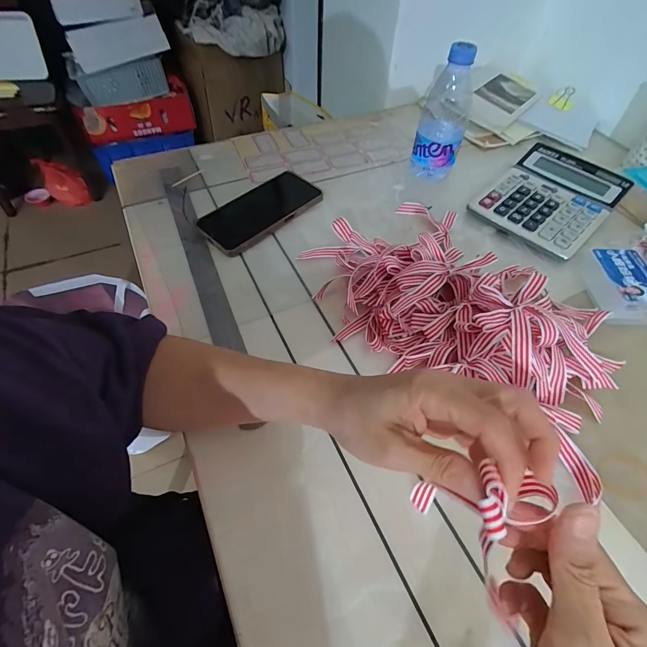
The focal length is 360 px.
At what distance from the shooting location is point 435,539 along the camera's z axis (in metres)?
0.274

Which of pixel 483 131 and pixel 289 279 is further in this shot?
pixel 483 131

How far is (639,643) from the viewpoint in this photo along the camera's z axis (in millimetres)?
145

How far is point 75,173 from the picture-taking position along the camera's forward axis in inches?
63.29

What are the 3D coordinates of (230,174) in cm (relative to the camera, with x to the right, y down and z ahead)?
(-13.6, -22.0, 53.9)

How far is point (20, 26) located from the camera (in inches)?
54.09

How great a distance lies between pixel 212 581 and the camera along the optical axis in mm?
397

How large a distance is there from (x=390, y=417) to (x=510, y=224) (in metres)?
0.392

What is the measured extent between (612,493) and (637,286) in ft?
0.726

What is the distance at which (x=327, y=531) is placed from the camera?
275mm

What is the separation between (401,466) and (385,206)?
401mm

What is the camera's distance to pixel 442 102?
1.576ft

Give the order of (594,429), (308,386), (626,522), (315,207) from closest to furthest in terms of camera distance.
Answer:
(308,386) < (626,522) < (594,429) < (315,207)

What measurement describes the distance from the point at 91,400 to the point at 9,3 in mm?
1966

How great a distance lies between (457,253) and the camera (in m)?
0.402

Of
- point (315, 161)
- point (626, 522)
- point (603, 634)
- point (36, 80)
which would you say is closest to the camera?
point (603, 634)

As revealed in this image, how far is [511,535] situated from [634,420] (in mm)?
234

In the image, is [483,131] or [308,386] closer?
[308,386]

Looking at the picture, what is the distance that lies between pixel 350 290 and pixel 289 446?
6.34 inches

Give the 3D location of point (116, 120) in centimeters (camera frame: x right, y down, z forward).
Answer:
(-90.7, -89.3, 161.5)

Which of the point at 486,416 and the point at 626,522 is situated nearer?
the point at 486,416

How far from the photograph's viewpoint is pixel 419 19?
2.056 feet

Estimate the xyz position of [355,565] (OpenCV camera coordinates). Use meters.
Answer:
(0.023, 0.175, 0.260)
